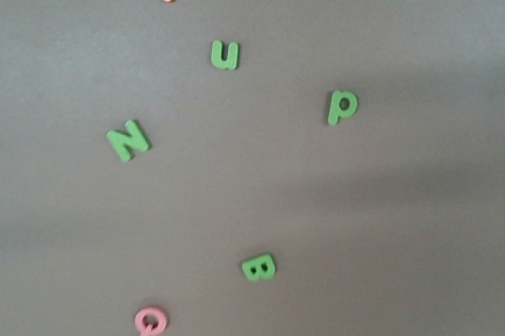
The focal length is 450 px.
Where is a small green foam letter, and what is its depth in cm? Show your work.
Location: (129, 141)
Edges: (114, 148), (143, 132)
Apparent size = √((143 - 114)² + (148 - 132)²) = 33 px
Actual size ≈ 3.2 cm
Depth = focal length × actual size / apparent size = 450 × 3.2 / 33 = 43.6 cm
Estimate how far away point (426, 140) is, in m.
0.441
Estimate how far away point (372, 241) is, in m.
0.467
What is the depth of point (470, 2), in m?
0.409
